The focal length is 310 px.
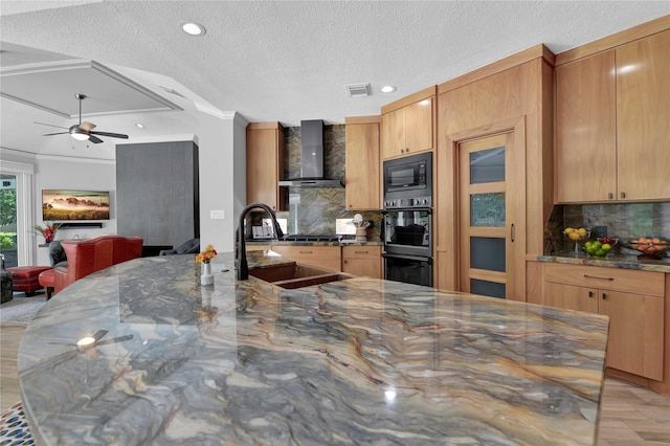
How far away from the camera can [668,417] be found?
1803 mm

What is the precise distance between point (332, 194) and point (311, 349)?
3852mm

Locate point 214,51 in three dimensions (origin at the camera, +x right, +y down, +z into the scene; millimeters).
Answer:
(-985, -1394, 2545)

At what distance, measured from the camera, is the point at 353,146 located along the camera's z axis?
4.05 meters

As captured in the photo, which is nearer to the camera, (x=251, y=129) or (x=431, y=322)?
(x=431, y=322)

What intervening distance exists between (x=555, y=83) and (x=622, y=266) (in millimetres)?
1509

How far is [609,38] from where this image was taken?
2.27 meters

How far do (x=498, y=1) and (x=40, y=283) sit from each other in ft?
20.6

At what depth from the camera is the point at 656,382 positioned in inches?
79.6

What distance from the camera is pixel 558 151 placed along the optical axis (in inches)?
99.7

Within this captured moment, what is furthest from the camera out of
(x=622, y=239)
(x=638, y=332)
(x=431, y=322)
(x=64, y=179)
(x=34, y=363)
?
(x=64, y=179)

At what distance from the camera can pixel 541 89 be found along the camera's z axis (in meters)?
2.42

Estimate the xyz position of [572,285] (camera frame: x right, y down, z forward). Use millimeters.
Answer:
(1730, 454, 2279)

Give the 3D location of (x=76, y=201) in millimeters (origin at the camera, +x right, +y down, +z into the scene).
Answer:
(-5923, -493, 7172)

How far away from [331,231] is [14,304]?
444 cm

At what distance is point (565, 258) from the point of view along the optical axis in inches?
90.1

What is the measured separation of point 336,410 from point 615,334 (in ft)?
8.29

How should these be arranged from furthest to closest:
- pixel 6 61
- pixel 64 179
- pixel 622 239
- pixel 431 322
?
pixel 64 179, pixel 6 61, pixel 622 239, pixel 431 322

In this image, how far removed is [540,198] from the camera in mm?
2428

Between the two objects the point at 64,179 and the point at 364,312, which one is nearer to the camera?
the point at 364,312

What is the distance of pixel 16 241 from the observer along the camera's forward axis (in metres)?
6.52

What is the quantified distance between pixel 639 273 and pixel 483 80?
1.87m

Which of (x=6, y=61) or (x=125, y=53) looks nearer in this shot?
(x=125, y=53)
